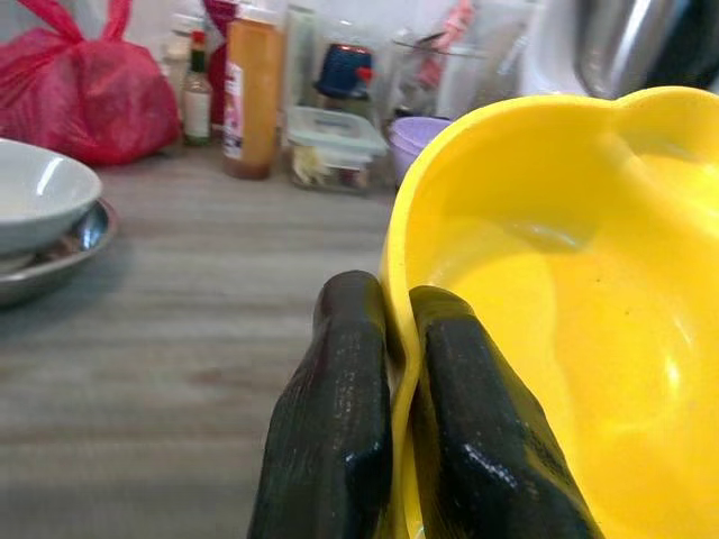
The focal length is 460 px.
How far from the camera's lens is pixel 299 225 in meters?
0.43

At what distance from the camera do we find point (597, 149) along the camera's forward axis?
137 millimetres

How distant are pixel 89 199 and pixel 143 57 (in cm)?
26.0

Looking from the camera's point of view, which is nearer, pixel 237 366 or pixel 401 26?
pixel 237 366

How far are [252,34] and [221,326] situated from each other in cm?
30.7

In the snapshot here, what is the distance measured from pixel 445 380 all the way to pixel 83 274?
12.24 inches

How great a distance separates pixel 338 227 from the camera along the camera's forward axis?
439 millimetres

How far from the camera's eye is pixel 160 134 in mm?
492

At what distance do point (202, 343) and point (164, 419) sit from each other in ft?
0.19

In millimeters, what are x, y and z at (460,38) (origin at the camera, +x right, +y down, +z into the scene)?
(141, -343, 675)

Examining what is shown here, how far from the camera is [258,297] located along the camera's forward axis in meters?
0.32

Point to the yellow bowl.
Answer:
[561,314]

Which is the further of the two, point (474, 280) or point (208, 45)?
point (208, 45)

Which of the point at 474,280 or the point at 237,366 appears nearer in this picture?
the point at 474,280

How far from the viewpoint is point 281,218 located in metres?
0.43

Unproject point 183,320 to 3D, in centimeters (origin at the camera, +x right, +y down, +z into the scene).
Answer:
(-11.3, 3.2, 28.1)

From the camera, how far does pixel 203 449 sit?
0.21 m

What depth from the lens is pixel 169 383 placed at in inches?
9.27
